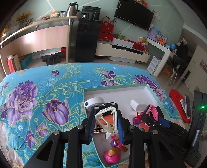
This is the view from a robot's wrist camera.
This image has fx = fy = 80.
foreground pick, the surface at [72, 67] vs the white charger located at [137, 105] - The white charger located at [137, 105]
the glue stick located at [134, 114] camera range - 22.5 cm
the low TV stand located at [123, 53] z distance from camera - 132.6 cm
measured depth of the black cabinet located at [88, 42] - 99.3 cm
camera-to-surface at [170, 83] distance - 148.4 cm
